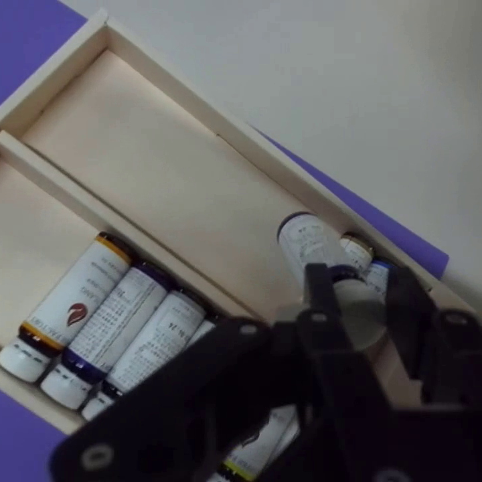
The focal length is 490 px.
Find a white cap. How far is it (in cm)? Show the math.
Location: (24, 362)
Endpoints: (2, 348), (42, 373)
Size in pixels = sqrt((42 - 2)**2 + (373 - 348)**2) = 47 px
Real size ~ 2.1 cm
Distance from the camera = focal length * real size / size in pixels = 490 * 2.1 / 47 = 21.9 cm
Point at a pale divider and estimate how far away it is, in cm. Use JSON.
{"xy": [21, 158], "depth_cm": 24.1}
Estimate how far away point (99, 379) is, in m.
0.243
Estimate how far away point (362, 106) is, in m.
0.342
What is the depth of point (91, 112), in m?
0.278
